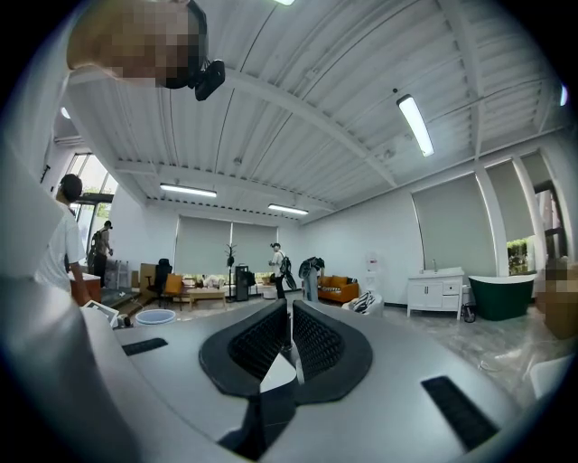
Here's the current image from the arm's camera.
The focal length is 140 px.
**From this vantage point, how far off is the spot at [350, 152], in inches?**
Looks like 78 in.

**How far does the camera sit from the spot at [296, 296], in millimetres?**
Estimated at 4106 mm.

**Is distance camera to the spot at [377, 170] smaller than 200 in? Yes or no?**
Yes

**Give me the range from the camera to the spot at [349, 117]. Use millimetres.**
1360 mm, roughly.

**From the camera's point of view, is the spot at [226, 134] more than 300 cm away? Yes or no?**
No

